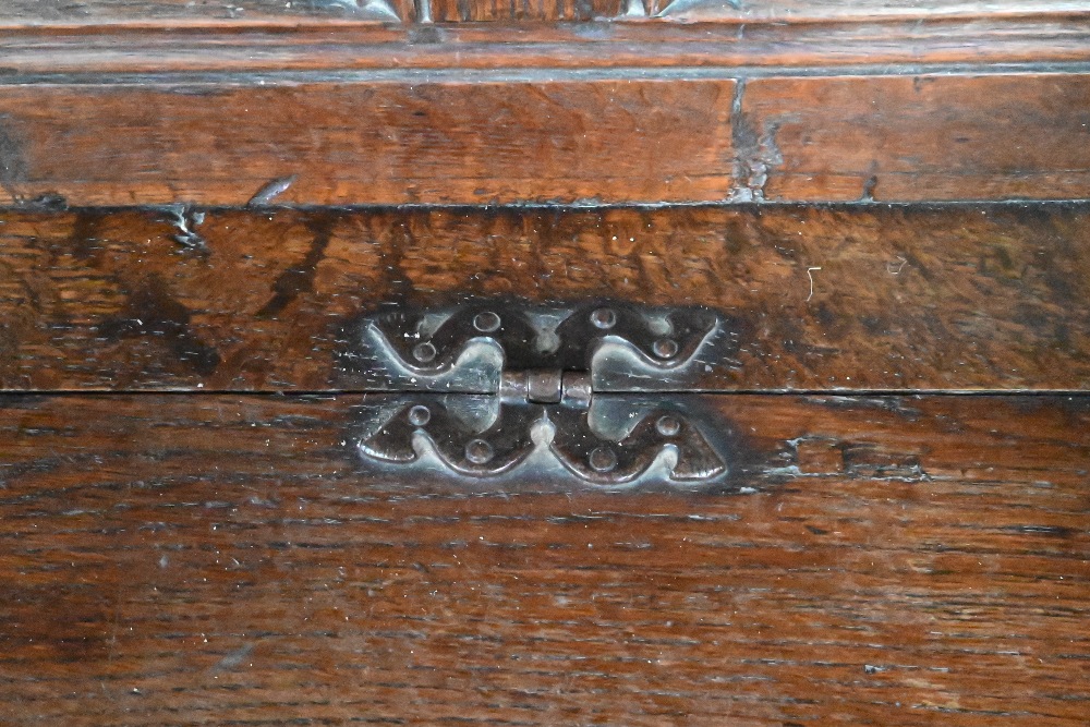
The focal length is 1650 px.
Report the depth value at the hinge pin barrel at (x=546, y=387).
43 centimetres
